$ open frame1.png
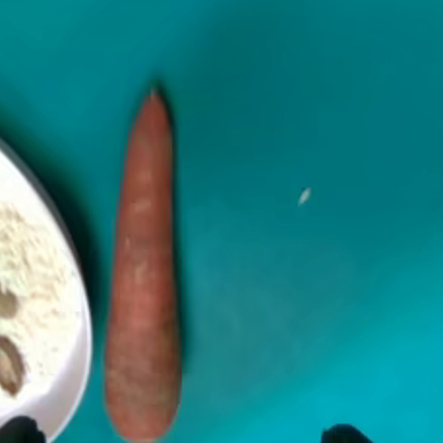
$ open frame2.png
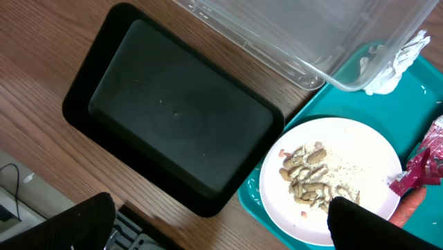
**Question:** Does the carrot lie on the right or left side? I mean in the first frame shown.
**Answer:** left

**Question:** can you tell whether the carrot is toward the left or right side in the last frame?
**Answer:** right

